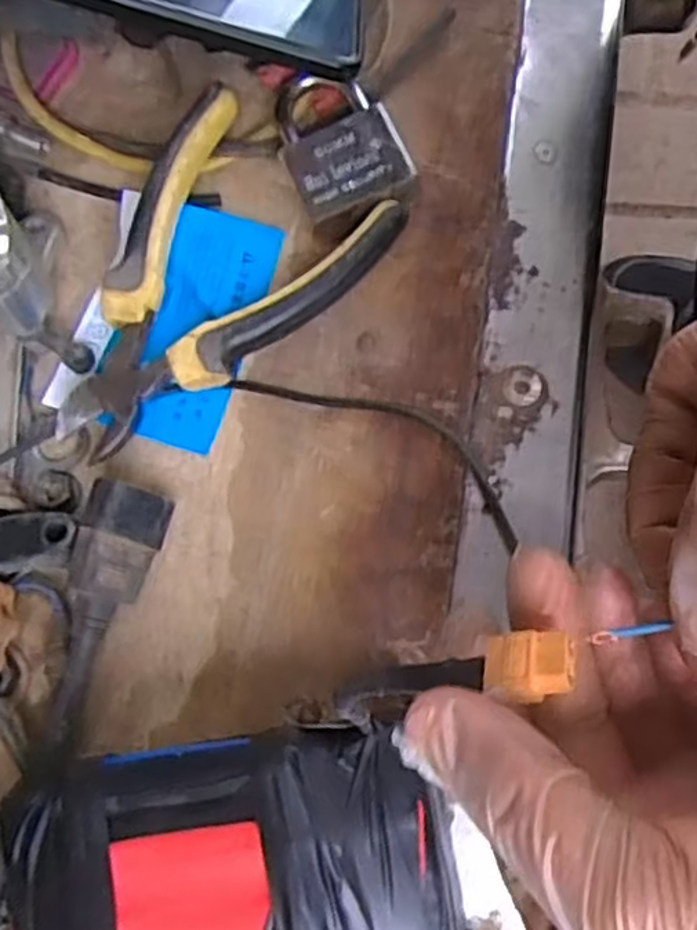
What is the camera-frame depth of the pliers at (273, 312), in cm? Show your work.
Edges: (57, 435), (404, 202)
Actual size across the view ~ 16.0 cm
Apparent size = sqrt((404 - 57)**2 + (435 - 202)**2) = 418 px
Focal length ~ 860 px
Distance = focal length * actual size / apparent size = 860 * 16.0 / 418 = 32.9 cm
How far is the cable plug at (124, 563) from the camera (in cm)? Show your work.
Edges: (135, 485), (86, 626)
Actual size across the view ~ 5.4 cm
Apparent size = sqrt((135 - 86)**2 + (626 - 485)**2) = 149 px
Distance = focal length * actual size / apparent size = 860 * 5.4 / 149 = 31.2 cm
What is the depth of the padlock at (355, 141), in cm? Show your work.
Edges: (304, 77), (361, 207)
Actual size across the view ~ 5.7 cm
Apparent size = sqrt((361 - 304)**2 + (207 - 77)**2) = 142 px
Distance = focal length * actual size / apparent size = 860 * 5.7 / 142 = 34.5 cm
